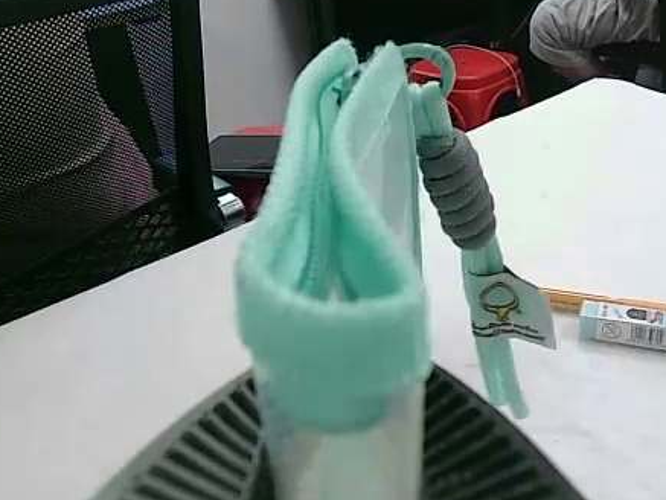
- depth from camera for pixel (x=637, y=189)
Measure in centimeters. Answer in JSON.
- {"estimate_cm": 51.3}
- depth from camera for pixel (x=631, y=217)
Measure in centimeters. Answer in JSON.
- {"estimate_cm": 48.2}
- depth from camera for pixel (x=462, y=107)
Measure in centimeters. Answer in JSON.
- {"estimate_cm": 208.2}
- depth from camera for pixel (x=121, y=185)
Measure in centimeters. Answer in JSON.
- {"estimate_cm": 73.9}
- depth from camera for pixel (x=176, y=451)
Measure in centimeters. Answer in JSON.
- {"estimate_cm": 9.8}
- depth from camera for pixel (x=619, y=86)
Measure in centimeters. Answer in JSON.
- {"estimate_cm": 70.9}
